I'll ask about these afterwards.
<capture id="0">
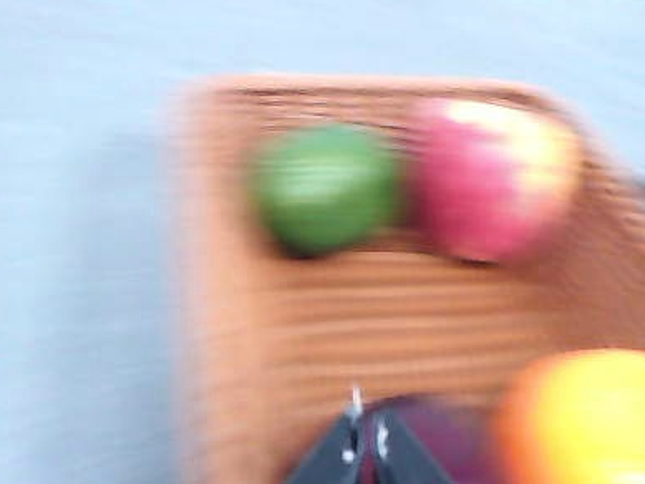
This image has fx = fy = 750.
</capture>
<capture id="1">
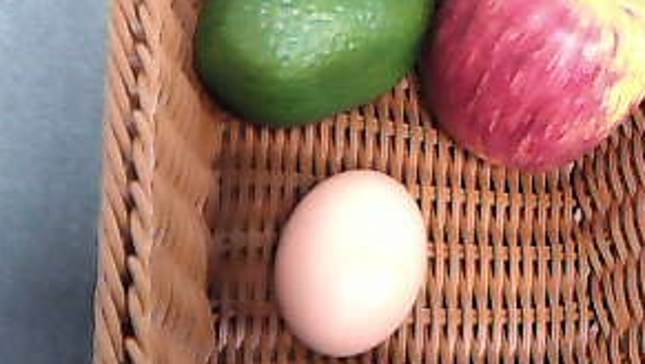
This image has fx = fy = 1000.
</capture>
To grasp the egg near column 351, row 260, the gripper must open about 4 centimetres.
